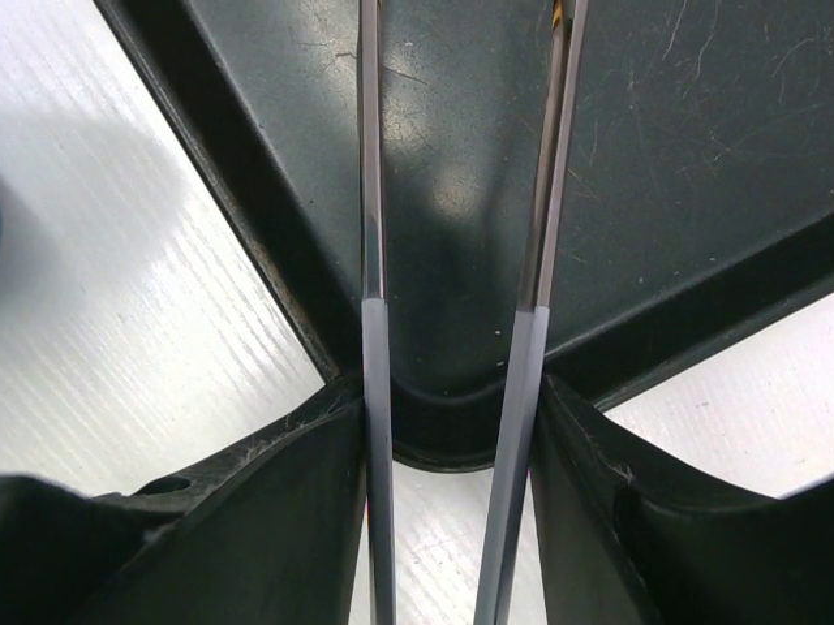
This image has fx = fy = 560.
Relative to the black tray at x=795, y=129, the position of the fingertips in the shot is lower.
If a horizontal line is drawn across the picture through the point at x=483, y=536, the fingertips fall above it.
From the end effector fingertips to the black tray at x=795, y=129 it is 14.5 centimetres.
